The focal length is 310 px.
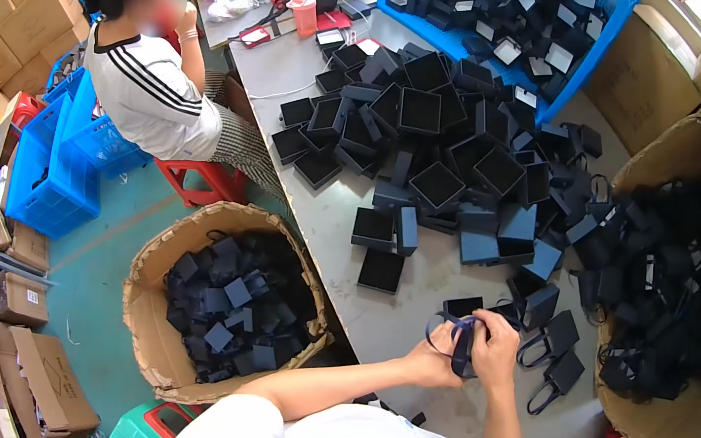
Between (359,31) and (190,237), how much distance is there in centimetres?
96.9

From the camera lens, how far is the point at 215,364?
103.7 centimetres

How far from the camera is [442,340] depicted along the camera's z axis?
0.430m

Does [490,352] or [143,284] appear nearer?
[490,352]

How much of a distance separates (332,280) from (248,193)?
945mm

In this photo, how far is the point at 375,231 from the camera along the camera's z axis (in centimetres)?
66.0

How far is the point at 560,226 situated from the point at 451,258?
322 mm

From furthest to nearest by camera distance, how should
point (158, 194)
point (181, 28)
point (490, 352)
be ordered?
point (158, 194) > point (181, 28) > point (490, 352)

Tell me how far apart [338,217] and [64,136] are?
1.728 m

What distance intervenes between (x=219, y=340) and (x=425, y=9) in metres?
1.455

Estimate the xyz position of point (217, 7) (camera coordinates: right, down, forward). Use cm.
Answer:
(-54.6, -87.4, 95.7)

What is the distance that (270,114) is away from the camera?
814 millimetres

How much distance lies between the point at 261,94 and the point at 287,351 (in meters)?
0.871

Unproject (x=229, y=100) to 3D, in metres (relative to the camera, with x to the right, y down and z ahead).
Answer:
(-0.592, -0.581, 1.343)

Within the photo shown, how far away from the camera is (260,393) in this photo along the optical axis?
341 millimetres

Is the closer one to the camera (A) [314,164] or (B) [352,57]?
(A) [314,164]

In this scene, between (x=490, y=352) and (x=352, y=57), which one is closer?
(x=490, y=352)

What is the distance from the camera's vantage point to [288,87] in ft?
2.780

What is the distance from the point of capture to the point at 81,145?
121.1 cm

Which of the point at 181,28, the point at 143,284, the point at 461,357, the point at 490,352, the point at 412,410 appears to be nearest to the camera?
the point at 490,352

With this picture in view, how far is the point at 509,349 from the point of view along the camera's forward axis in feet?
1.206

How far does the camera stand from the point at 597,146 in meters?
0.776

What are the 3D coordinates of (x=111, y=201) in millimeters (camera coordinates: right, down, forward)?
(-1500, -81, 1491)
